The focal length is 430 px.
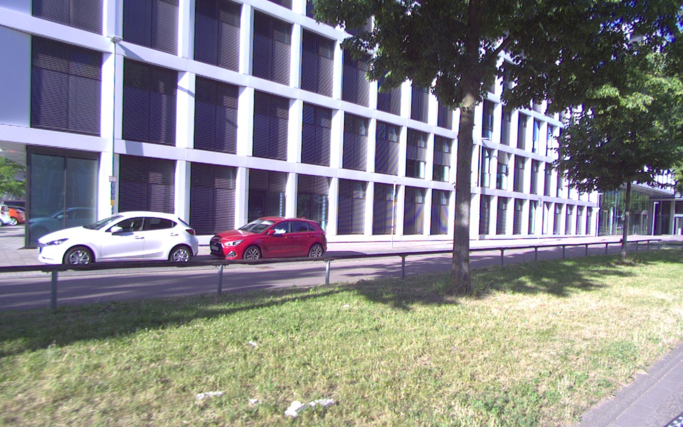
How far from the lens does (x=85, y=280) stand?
967 cm

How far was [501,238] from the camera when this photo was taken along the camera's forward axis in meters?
33.7

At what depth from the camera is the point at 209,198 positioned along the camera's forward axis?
17.9m

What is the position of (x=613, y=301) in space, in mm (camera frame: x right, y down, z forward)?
(4997, 1556, 8018)

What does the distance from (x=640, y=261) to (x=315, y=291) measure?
43.2ft

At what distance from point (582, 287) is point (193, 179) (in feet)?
46.3

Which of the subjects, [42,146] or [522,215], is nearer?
[42,146]

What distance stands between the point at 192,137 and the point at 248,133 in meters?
2.58

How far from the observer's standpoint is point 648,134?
1387 cm

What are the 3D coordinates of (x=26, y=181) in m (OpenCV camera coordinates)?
(-10.29, -1.00, 13.65)

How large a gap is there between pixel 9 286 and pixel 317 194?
1456cm

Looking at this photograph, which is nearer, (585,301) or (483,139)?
(585,301)

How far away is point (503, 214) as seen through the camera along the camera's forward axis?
33.8m

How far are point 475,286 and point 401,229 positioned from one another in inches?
689

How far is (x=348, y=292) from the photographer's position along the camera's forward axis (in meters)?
7.92

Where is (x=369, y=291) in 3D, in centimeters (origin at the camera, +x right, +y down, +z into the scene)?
(52, 140, 800)

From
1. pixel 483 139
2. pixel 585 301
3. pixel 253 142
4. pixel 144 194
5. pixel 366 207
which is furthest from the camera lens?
pixel 483 139

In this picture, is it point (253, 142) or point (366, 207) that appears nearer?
point (253, 142)

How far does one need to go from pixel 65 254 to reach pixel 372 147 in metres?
16.6

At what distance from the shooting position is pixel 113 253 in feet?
36.3

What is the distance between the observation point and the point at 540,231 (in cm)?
3846

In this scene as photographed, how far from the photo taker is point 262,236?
548 inches

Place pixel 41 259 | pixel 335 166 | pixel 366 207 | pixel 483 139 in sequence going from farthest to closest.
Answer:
pixel 483 139 > pixel 366 207 > pixel 335 166 > pixel 41 259
